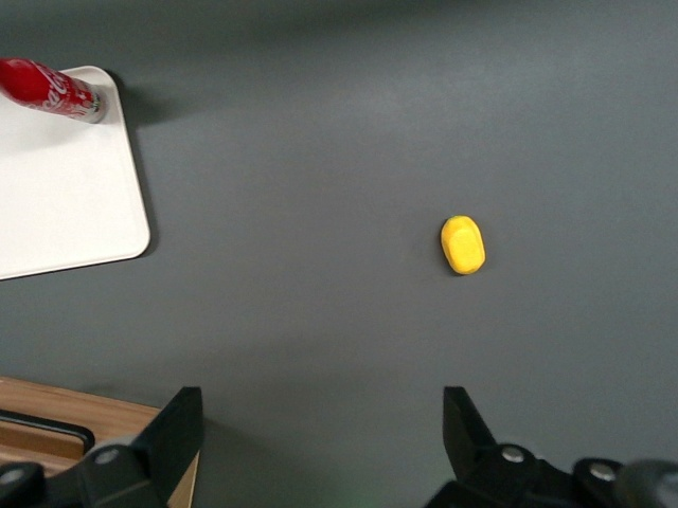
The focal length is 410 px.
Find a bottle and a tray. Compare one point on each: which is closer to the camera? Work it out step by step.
Bottle: at (48, 87), depth: about 45.7 cm
Tray: at (64, 202), depth: about 58.8 cm
Compare the depths: 45.7 < 58.8
Closer: bottle
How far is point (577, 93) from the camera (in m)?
0.548
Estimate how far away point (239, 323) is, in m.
0.606
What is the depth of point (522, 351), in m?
0.601
